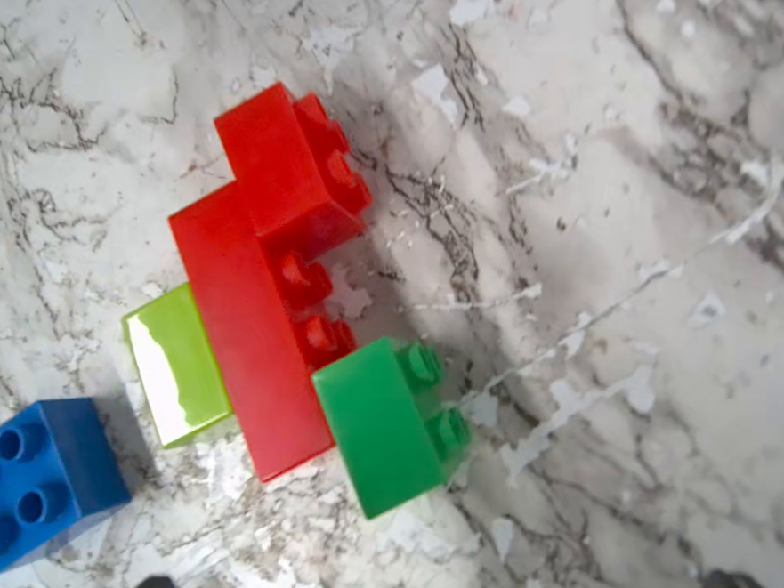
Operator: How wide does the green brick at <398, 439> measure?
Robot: Best guess: 2.3 cm.
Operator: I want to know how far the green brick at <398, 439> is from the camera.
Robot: Somewhere near 12.4 cm.
